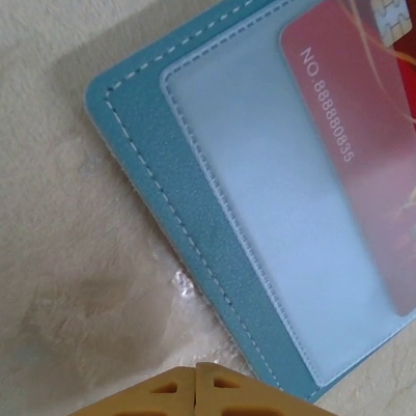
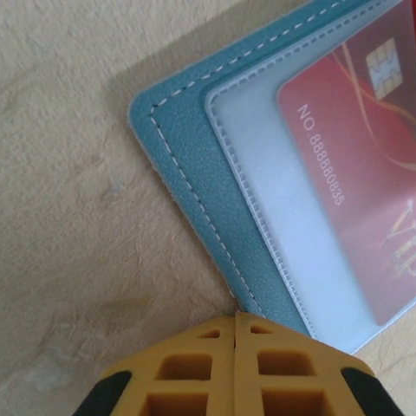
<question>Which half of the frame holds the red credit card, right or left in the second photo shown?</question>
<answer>right</answer>
